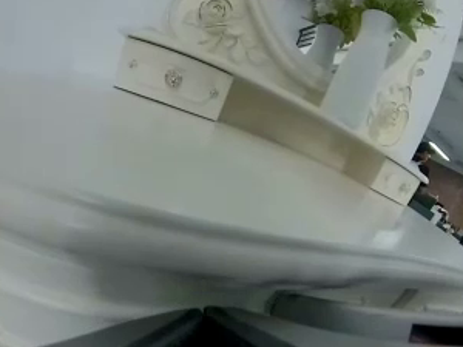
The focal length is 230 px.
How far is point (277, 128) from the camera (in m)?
0.454
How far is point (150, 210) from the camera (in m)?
0.075
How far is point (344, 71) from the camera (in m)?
0.369
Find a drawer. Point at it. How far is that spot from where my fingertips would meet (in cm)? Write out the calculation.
Where the fingertips would meet: at (214, 294), depth ~ 11.0 cm
Drawer: at (165, 76), depth ~ 30.9 cm
Forward = object depth - fingertip depth = 30.9 - 11.0 = 19.9 cm
Right of the fingertips ~ -5.4 cm
Down from the fingertips ~ -21.0 cm
Distance = sqrt(forward**2 + right**2 + down**2) = sqrt(19.9**2 + (-5.4)**2 + (-21.0)**2) = 29.4 cm
